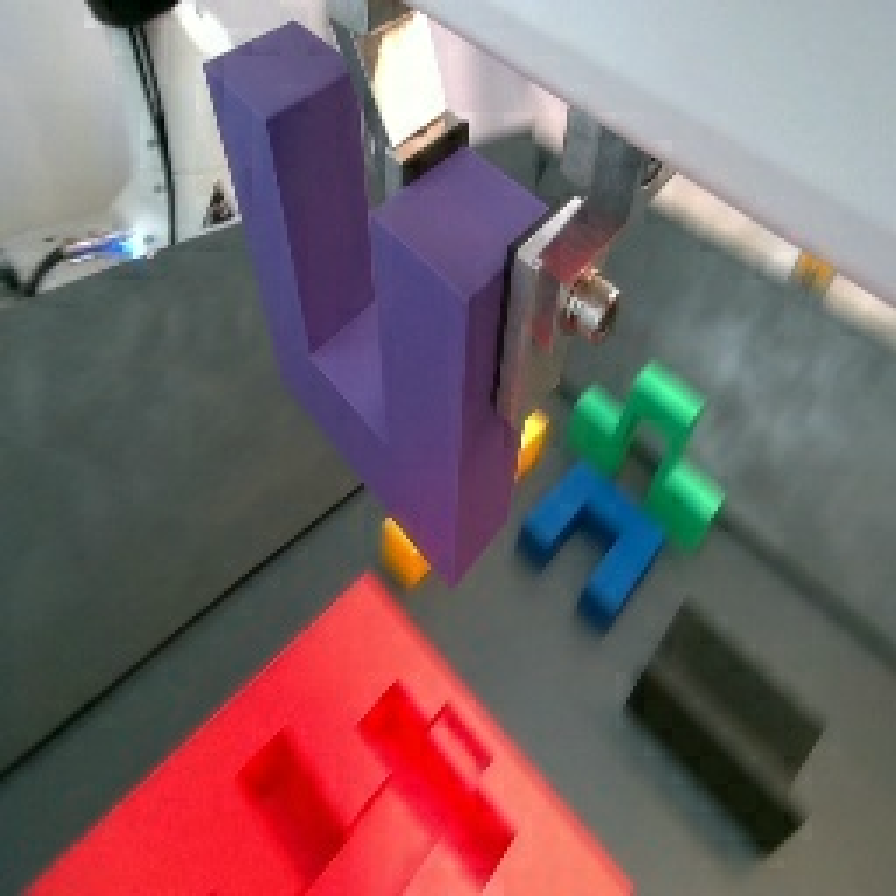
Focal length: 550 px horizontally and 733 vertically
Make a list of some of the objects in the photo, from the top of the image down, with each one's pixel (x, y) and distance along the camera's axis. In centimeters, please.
- green plastic block: [663, 400]; 52.2 cm
- green plastic block: [596, 435]; 58.8 cm
- yellow block: [533, 439]; 56.0 cm
- blue U-shaped block: [589, 502]; 52.9 cm
- green plastic block: [684, 502]; 53.5 cm
- yellow block: [400, 558]; 47.0 cm
- black plastic block: [740, 733]; 43.6 cm
- red board with slots: [358, 761]; 33.4 cm

